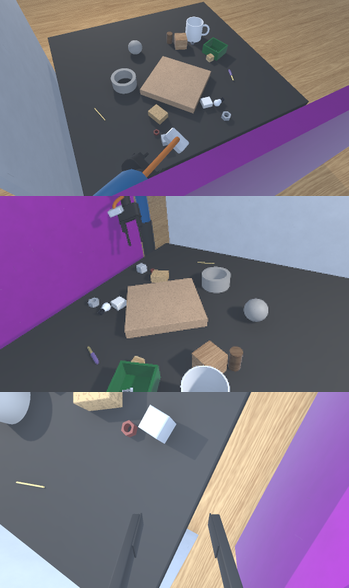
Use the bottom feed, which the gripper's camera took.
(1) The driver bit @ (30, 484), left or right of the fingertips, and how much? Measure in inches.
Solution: 11 inches to the left
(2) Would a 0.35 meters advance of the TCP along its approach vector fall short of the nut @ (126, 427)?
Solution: No
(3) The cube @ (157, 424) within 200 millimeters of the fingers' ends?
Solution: Yes
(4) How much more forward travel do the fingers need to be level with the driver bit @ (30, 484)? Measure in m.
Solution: 0.16 meters
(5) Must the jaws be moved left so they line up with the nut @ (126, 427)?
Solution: Yes
